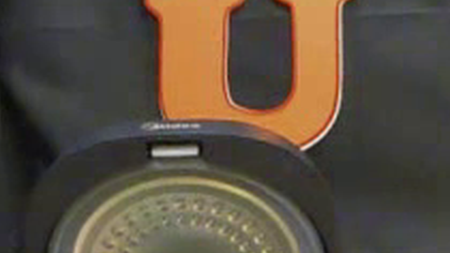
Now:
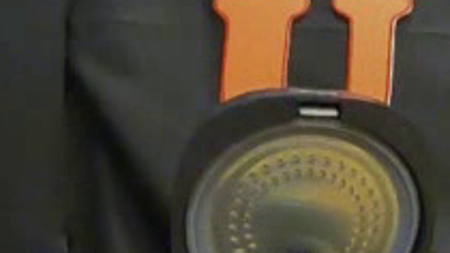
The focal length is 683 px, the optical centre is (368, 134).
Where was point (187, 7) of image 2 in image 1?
[119, 6]
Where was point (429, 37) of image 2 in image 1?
[382, 19]
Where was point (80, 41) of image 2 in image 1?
[10, 53]
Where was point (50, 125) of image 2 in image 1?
out of view
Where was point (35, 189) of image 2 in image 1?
out of view
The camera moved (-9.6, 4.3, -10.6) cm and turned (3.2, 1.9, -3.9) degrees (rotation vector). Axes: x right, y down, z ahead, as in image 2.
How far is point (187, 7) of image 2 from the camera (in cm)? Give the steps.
Same point in image 1: (119, 6)
Lens distortion: too large to triangulate
Depth ≈ 104.0 cm
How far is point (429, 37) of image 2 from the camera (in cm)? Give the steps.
Same point in image 1: (382, 19)
Lens distortion: too large to triangulate
Depth ≈ 101.2 cm
